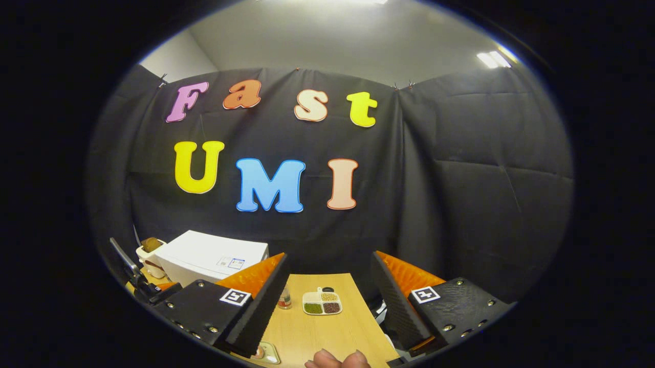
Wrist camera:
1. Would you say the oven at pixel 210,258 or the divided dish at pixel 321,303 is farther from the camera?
The divided dish.
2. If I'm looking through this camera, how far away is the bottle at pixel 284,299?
0.435 m.
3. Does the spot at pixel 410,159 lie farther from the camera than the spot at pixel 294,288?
Yes.
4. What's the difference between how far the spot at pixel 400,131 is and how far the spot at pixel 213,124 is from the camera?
0.259 m.
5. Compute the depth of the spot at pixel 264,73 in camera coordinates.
0.698 m.
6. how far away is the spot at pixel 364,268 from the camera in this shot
0.840 m.
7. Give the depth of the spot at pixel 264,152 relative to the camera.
0.719 m.
